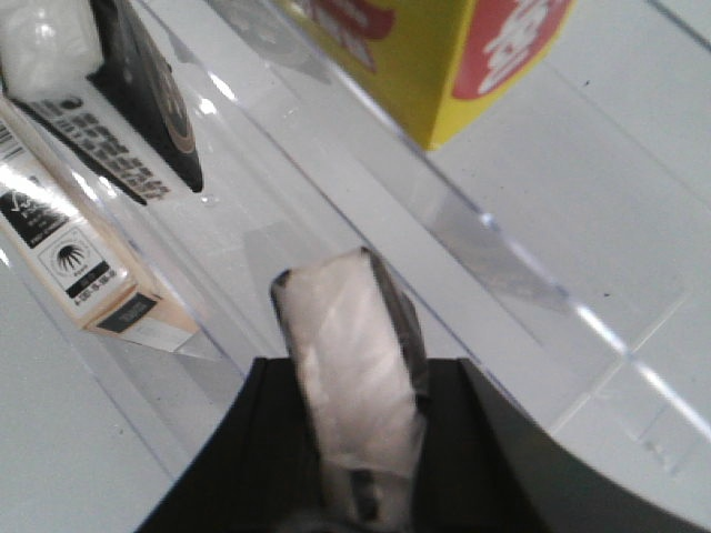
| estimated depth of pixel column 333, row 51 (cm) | 12.3 |
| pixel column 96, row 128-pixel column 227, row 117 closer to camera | pixel column 96, row 128 |
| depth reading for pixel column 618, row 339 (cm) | 26.0 |
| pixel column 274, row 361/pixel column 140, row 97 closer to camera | pixel column 274, row 361 |
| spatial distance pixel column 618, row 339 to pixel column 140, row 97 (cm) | 23.0 |
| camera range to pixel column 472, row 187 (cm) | 27.9 |
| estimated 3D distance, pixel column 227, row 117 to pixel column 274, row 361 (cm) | 20.1 |
